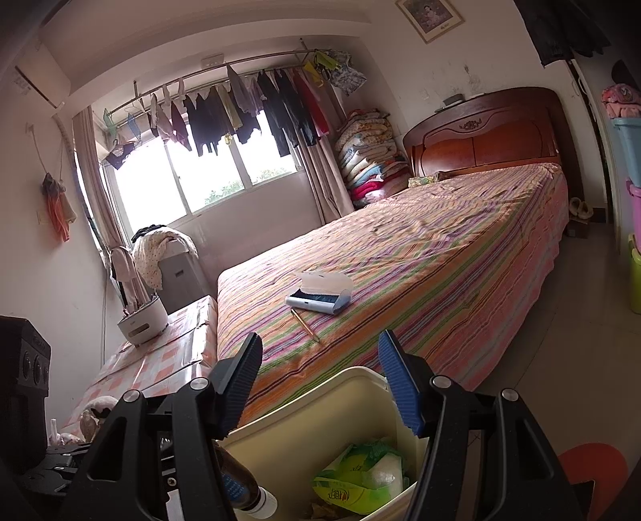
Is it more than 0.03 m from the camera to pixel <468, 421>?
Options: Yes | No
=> Yes
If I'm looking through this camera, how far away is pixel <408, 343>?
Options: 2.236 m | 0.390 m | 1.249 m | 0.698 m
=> 0.390 m
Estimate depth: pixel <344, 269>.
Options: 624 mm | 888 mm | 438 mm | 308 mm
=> 624 mm
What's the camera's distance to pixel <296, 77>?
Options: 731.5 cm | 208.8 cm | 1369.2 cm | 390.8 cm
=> 208.8 cm
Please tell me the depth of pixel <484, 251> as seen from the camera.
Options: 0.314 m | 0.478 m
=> 0.478 m
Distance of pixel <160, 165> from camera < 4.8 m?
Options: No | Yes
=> Yes
